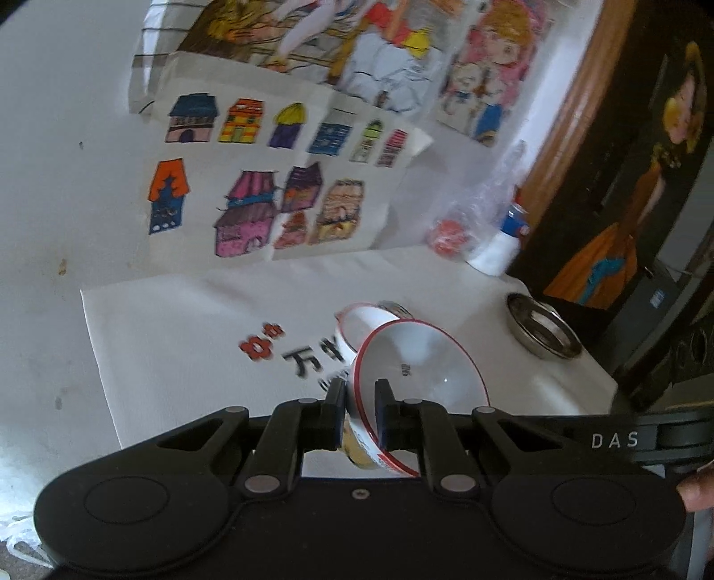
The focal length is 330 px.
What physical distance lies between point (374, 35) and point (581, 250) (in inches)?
36.91

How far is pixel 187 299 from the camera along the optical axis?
0.319 meters

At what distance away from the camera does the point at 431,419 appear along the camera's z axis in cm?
8.8

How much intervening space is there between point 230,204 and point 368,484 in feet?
1.139

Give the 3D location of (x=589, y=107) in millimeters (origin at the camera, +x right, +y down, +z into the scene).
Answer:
(500, -437, 497)

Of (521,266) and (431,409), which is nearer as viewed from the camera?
(431,409)

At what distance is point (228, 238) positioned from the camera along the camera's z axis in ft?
1.218

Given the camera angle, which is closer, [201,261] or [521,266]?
[201,261]

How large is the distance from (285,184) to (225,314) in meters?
0.165

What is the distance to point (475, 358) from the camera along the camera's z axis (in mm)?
430

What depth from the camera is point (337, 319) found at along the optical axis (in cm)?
39.2

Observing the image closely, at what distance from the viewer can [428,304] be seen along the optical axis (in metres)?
0.498

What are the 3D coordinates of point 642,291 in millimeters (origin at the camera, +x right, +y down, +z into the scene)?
(1622, -97, 1402)

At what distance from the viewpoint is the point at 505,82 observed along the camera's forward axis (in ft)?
1.583

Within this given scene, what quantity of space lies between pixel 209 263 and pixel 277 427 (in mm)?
339

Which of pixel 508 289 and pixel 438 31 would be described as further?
pixel 508 289

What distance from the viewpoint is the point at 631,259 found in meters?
1.032

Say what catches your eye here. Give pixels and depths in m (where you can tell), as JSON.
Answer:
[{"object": "white bottle", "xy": [500, 250], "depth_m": 0.632}, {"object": "steel dish", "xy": [542, 332]}]
